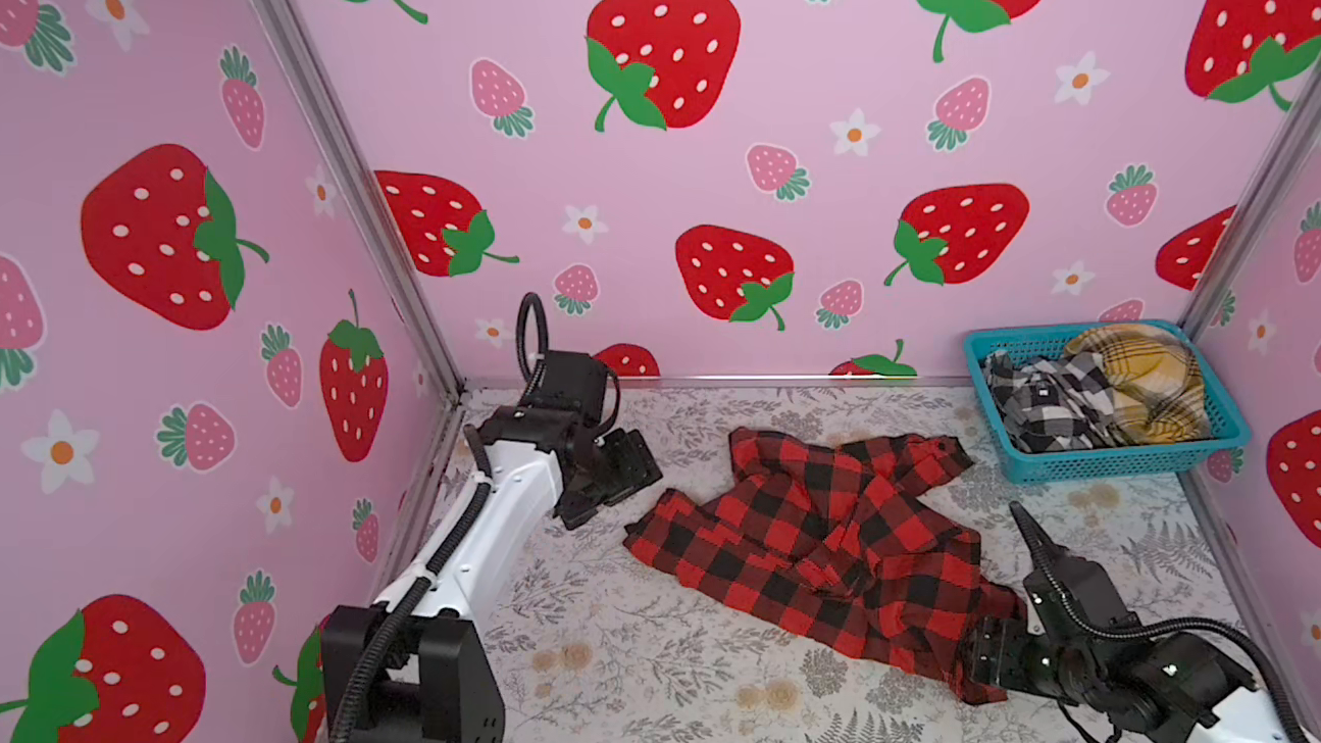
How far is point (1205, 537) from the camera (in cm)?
105.8
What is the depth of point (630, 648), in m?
0.944
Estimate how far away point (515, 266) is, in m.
1.107
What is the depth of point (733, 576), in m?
0.988
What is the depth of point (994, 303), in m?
1.159
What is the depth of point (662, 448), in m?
1.152
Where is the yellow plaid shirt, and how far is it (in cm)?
(1161, 392), 109.1 cm
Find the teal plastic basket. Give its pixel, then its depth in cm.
(1075, 400), 108.3 cm
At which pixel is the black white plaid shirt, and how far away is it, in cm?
(1048, 405), 106.6 cm
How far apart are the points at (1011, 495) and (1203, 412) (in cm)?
30.0
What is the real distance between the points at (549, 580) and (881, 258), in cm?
65.6
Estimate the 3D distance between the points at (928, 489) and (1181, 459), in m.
0.361
